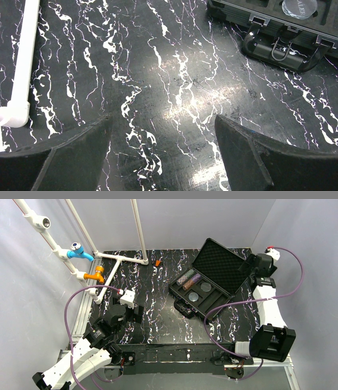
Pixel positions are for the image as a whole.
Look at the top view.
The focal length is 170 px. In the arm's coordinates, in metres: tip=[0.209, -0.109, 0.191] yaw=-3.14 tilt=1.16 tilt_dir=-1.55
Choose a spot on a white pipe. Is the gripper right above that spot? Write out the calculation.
White pipe: pixel (22, 63)
Where the gripper would land: (169, 133)
Error right in the picture ≈ -0.298 m
Error up in the picture ≈ 0.137 m
Picture right, in the arm's axes = (cos(yaw), sin(yaw)) = (cos(-3.14), sin(-3.14)) = (-1.000, -0.002)
Picture up, in the arm's axes = (-sin(yaw), cos(yaw)) = (0.002, -1.000)
Move = error right · picture right + error up · picture up = -0.298 · (-1.000, -0.002) + 0.137 · (0.002, -1.000) = (0.298, -0.136) m
Target = tip + move = (0.209, -0.109) + (0.298, -0.136) = (0.507, -0.245) m
Distance to move = √(0.298² + (-0.136)²) = 0.328 m
Lined up (within 0.02 m)? 0.328 ≥ 0.02, so no
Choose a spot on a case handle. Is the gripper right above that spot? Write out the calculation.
Case handle: pixel (281, 49)
Where the gripper would land: (169, 133)
Error right in the picture ≈ 0.232 m
Error up in the picture ≈ 0.167 m
Picture right, in the arm's axes = (cos(yaw), sin(yaw)) = (cos(-3.14), sin(-3.14)) = (-1.000, -0.002)
Picture up, in the arm's axes = (-sin(yaw), cos(yaw)) = (0.002, -1.000)
Move = error right · picture right + error up · picture up = 0.232 · (-1.000, -0.002) + 0.167 · (0.002, -1.000) = (-0.232, -0.167) m
Target = tip + move = (0.209, -0.109) + (-0.232, -0.167) = (-0.023, -0.276) m
Distance to move = √((-0.232)² + (-0.167)²) = 0.286 m
Lined up (within 0.02 m)? 0.286 ≥ 0.02, so no
